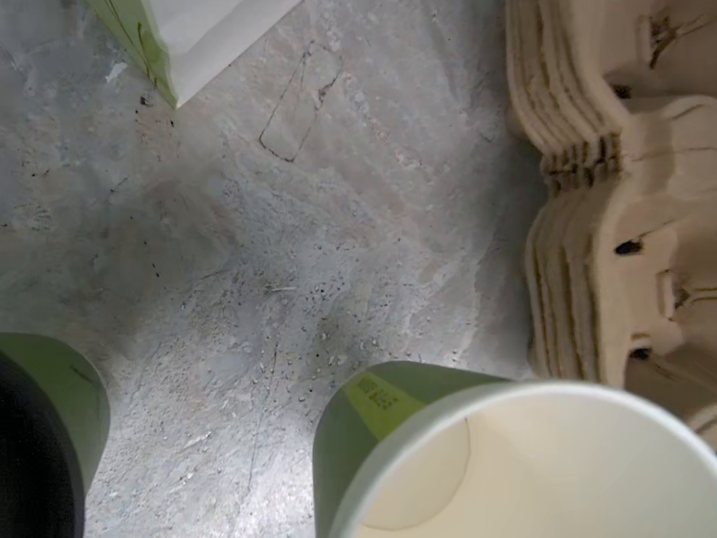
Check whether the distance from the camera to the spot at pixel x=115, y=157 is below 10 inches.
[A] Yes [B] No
[A]
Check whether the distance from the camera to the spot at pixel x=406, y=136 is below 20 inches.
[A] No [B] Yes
[B]
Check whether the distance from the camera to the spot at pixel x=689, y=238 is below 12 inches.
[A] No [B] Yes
[B]
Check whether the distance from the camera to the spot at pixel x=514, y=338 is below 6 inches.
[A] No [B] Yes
[A]
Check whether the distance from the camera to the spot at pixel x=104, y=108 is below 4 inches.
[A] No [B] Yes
[A]
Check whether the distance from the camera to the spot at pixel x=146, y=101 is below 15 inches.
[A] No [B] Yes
[B]
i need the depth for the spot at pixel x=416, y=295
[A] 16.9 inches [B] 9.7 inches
[B]
